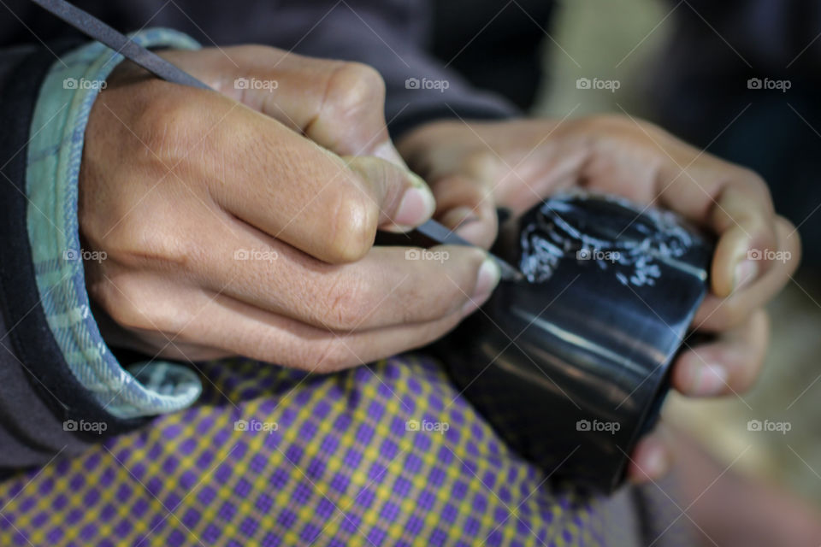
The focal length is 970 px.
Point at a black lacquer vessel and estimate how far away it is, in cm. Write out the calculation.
Pixel: (581, 332)
Endpoints: (528, 458), (635, 207)
Span in pixels = √((635 - 528)² + (458 - 207)²) = 273 px
True span ≈ 8.9 cm
Distance = focal length × true span / span in pixels = 970 × 8.9 / 273 = 31.6 cm
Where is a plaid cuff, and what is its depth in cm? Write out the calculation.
Pixel: (63, 237)
Endpoints: (60, 59), (115, 414)
Span in pixels = √((115 - 60)² + (414 - 59)²) = 359 px
True span ≈ 10.2 cm
Distance = focal length × true span / span in pixels = 970 × 10.2 / 359 = 27.6 cm
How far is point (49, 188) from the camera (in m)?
0.27
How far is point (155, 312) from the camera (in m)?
0.28
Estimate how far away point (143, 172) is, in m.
0.27
